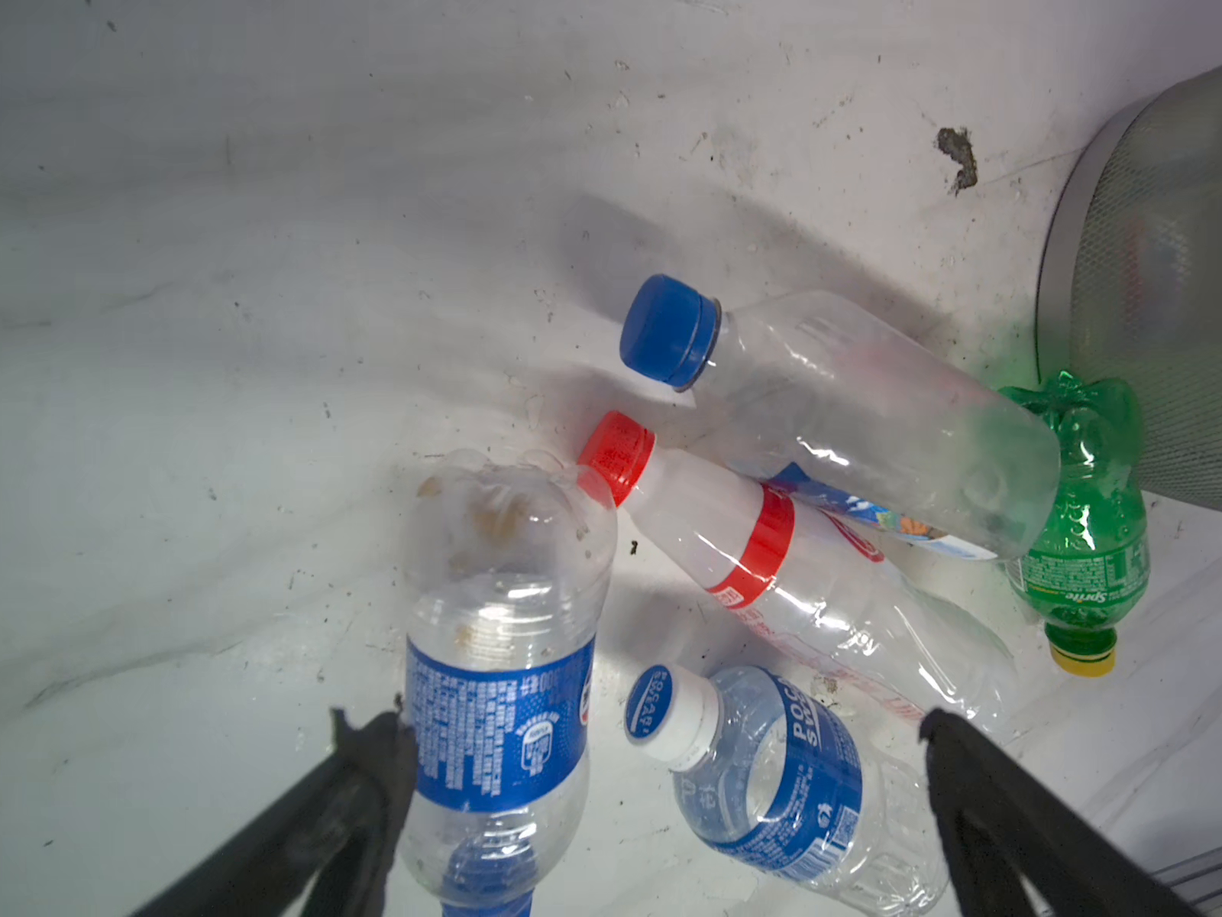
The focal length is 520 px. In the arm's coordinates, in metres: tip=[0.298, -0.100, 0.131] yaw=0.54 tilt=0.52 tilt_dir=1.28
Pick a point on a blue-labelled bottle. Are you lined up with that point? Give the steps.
Blue-labelled bottle: at (500, 635)
Where the gripper would land: (596, 611)
Gap right in the image: about -0.027 m
Gap up in the image: about 0.000 m
Image right, in the arm's axes = (cos(yaw), sin(yaw)) = (cos(0.54), sin(0.54)) = (0.858, 0.514)
Image up, in the arm's axes = (-sin(yaw), cos(yaw)) = (-0.514, 0.858)
Move = gap right * image right + gap up * image up = -0.027 * (0.858, 0.514) + 0.000 * (-0.514, 0.858) = (-0.023, -0.014) m
Goal = tip + move = (0.298, -0.100) + (-0.023, -0.014) = (0.275, -0.114) m
Length of the move = sqrt((-0.023)^2 + (-0.014)^2) = 0.027 m
Lined up (within 0.02 m)? 0.027 >= 0.02, so no
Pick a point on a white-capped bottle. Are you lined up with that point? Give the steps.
White-capped bottle: at (779, 778)
Where the gripper would land: (596, 611)
Gap right in the image: about 0.065 m
Gap up in the image: about -0.072 m
Image right, in the arm's axes = (cos(yaw), sin(yaw)) = (cos(0.54), sin(0.54)) = (0.858, 0.514)
Image up, in the arm's axes = (-sin(yaw), cos(yaw)) = (-0.514, 0.858)
Move = gap right * image right + gap up * image up = 0.065 * (0.858, 0.514) + (-0.072) * (-0.514, 0.858) = (0.093, -0.028) m
Goal = tip + move = (0.298, -0.100) + (0.093, -0.028) = (0.391, -0.128) m
Length of the move = sqrt(0.093^2 + (-0.028)^2) = 0.097 m
Lined up (within 0.02 m)? 0.097 >= 0.02, so no
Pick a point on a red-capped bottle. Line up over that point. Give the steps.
Red-capped bottle: at (746, 547)
Where the gripper would land: (596, 611)
Gap right in the image: about 0.057 m
Gap up in the image: about 0.007 m
Image right, in the arm's axes = (cos(yaw), sin(yaw)) = (cos(0.54), sin(0.54)) = (0.858, 0.514)
Image up, in the arm's axes = (-sin(yaw), cos(yaw)) = (-0.514, 0.858)
Move = gap right * image right + gap up * image up = 0.057 * (0.858, 0.514) + 0.007 * (-0.514, 0.858) = (0.045, 0.035) m
Goal = tip + move = (0.298, -0.100) + (0.045, 0.035) = (0.343, -0.065) m
Length of the move = sqrt(0.045^2 + 0.035^2) = 0.057 m
Lined up to begin with (within 0.02 m)? 0.057 >= 0.02, so no
